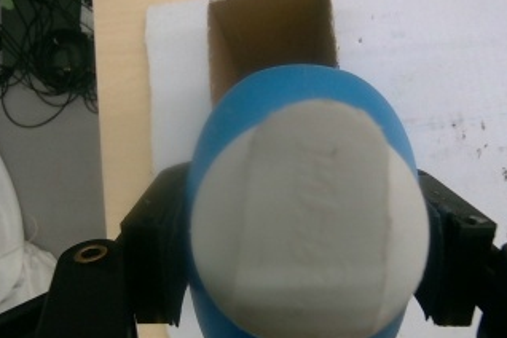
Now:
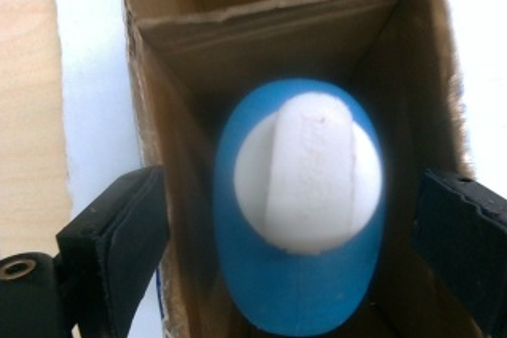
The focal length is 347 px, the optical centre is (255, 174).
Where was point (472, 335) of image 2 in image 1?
hidden
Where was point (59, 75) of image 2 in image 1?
[148, 109]
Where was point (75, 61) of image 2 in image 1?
[159, 101]
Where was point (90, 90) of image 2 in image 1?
[168, 120]
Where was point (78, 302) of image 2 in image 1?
on the gripper
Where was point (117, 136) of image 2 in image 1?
[184, 150]
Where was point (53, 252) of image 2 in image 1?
hidden
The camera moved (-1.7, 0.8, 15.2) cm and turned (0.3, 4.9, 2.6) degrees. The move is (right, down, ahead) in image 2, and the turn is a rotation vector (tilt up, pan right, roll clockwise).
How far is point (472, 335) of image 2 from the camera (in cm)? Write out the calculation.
Match in image 1: hidden, so can't triangulate
Estimated depth ~ 9.2 cm
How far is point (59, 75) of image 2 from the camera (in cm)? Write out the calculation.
Match in image 1: (148, 109)
Lens distortion: small
With the camera's turn undone = (148, 109) rotated by (-0.3, -4.9, -2.6) degrees = (112, 115)
Shift in x = 112 - 59 = 53 px
Pixels from centre = 112 - 255 = -143 px
Depth = (focal length * move right - pixels from centre * move ahead) / shift = (347 * (-1.7) - (-143) * 15.2) / 53 = (-589.9 - (-2173.6)) / 53 = 1583.7 / 53 = 29.9 cm
